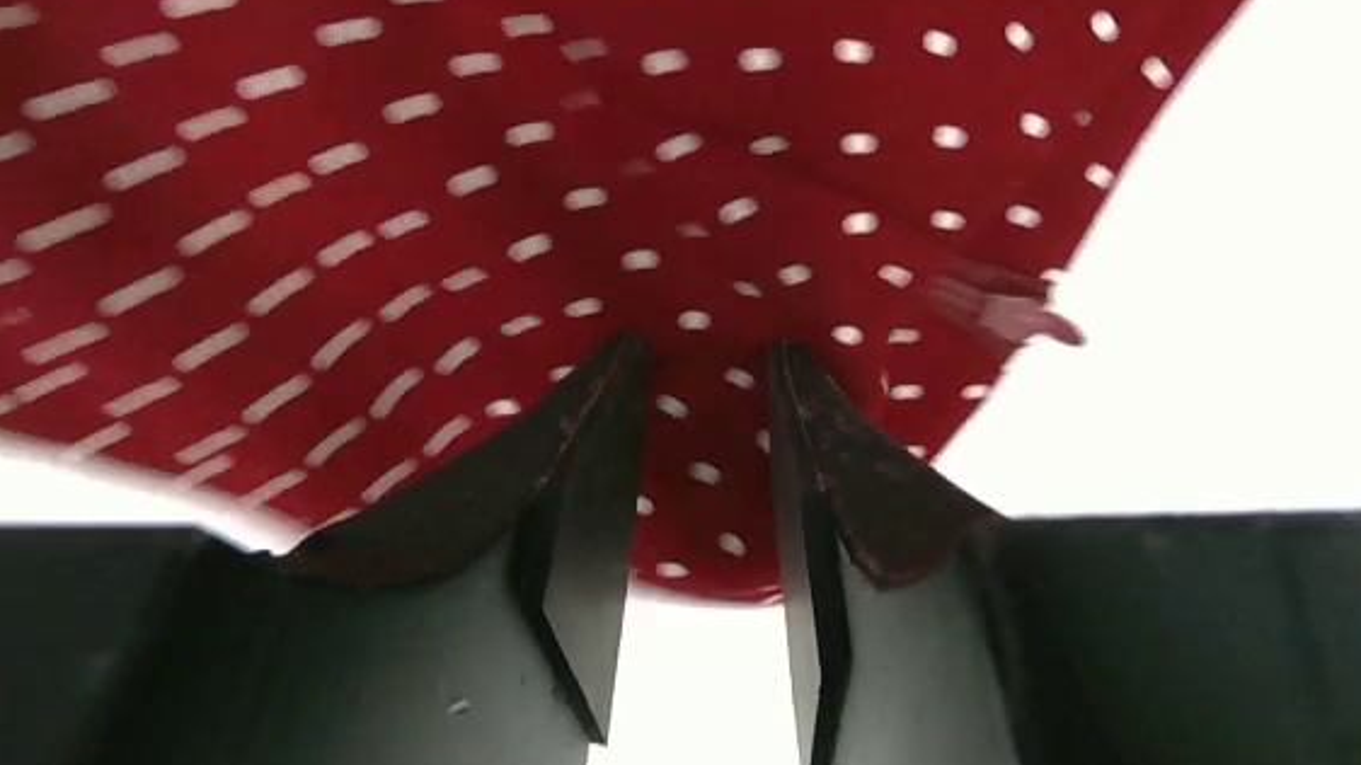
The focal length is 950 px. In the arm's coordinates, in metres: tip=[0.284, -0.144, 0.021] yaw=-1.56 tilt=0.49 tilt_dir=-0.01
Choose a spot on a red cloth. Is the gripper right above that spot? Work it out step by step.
Red cloth: at (434, 8)
Where the gripper would land: (703, 348)
Offset right in the picture ≈ -0.035 m
Offset up in the picture ≈ 0.054 m
Picture right, in the arm's axes = (cos(yaw), sin(yaw)) = (cos(-1.56), sin(-1.56)) = (0.011, -1.000)
Picture up, in the arm's axes = (-sin(yaw), cos(yaw)) = (1.000, 0.011)
Move = offset right · picture right + offset up · picture up = -0.035 · (0.011, -1.000) + 0.054 · (1.000, 0.011) = (0.054, 0.036) m
New position = tip + move = (0.284, -0.144) + (0.054, 0.036) = (0.338, -0.108) m
Distance to move = √(0.054² + 0.036²) = 0.065 m
Lined up (within 0.02 m)? 0.065 ≥ 0.02, so no
